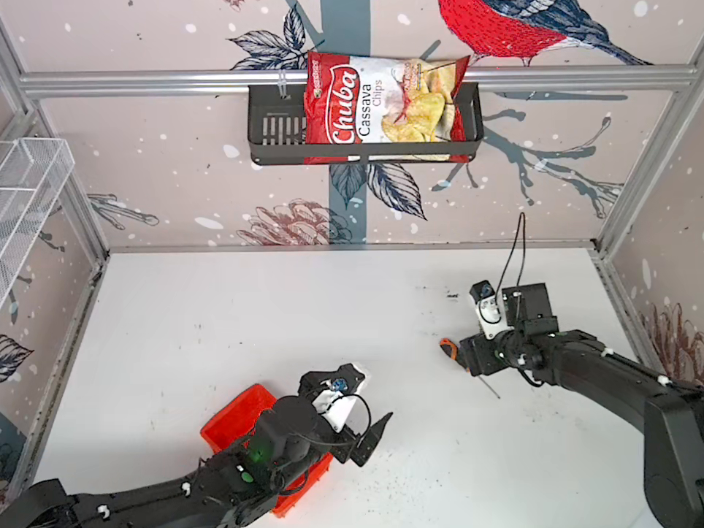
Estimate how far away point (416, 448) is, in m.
0.92
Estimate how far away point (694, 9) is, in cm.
87.2
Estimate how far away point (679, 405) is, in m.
0.49
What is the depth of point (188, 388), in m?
1.00
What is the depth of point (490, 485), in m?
0.88
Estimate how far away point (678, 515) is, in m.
0.48
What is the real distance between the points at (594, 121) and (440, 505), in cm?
78.0
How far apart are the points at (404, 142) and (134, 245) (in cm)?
70.6
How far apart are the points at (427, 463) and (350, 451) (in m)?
0.25
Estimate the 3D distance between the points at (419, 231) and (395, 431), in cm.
49.8
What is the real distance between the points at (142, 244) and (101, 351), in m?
0.30
